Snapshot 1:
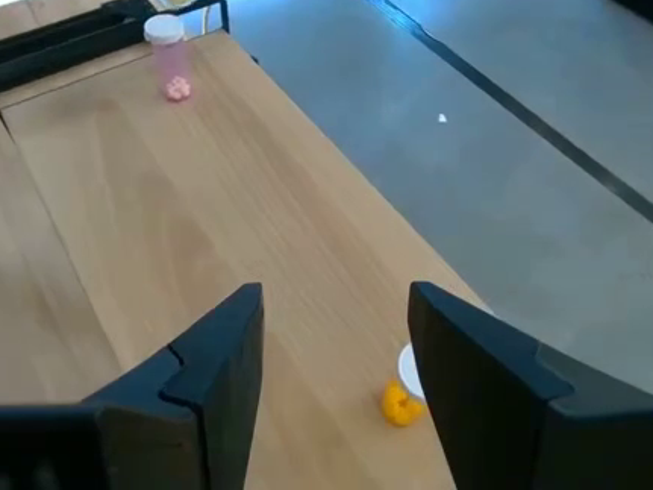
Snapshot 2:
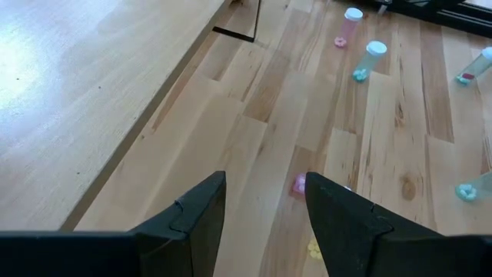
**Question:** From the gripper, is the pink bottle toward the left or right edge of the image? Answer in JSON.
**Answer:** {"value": "right"}

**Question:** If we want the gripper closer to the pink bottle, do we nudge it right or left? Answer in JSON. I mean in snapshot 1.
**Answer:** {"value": "left"}

